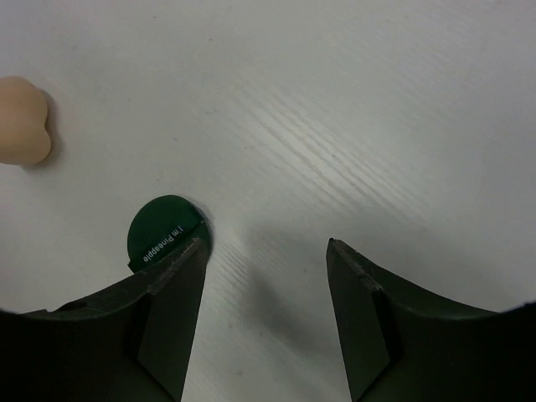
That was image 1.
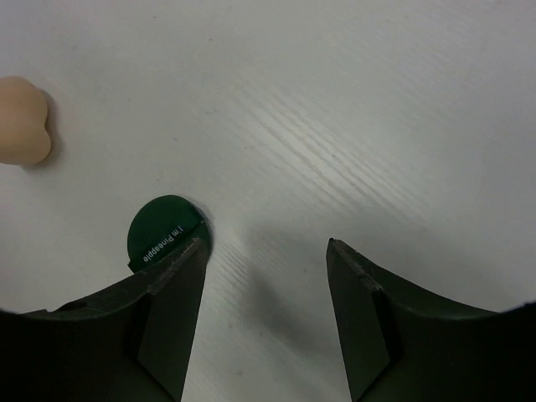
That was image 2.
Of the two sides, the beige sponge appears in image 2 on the left.
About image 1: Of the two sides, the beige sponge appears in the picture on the left.
